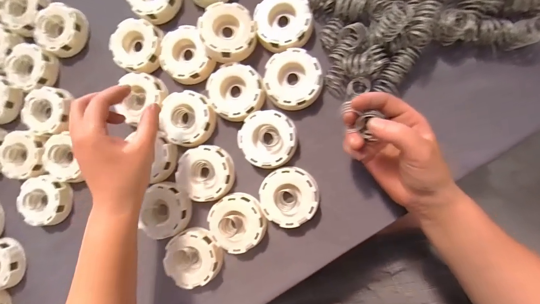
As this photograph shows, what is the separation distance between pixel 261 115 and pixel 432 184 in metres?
0.18

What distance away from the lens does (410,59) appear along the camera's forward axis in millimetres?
288

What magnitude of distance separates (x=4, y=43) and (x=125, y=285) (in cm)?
38.8

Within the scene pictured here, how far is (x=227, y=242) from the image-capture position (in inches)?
12.53

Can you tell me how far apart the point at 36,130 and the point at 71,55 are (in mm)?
113

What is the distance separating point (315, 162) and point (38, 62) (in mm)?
392

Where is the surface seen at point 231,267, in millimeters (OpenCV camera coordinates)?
(-47, 141, 337)

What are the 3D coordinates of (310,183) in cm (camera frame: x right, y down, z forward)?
(4.5, 3.4, 30.4)

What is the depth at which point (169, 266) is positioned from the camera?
32.9 centimetres

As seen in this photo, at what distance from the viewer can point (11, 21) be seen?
0.39 metres

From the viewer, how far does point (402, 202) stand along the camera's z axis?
267 millimetres

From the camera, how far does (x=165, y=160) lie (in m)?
0.34

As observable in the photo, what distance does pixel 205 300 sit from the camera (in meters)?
0.34

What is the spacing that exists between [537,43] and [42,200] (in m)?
0.61

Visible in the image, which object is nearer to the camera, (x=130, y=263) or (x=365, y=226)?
(x=130, y=263)

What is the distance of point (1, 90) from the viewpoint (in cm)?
38.5

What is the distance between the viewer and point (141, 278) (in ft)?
1.16

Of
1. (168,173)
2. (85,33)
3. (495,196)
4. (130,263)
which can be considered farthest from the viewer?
(495,196)

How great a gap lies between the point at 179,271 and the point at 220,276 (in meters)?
0.05

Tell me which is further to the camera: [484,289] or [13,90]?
[13,90]

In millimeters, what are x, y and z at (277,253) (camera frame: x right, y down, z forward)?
(8, 121, 329)

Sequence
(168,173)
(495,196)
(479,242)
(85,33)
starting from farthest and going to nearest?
1. (495,196)
2. (85,33)
3. (168,173)
4. (479,242)

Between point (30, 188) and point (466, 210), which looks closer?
point (466, 210)
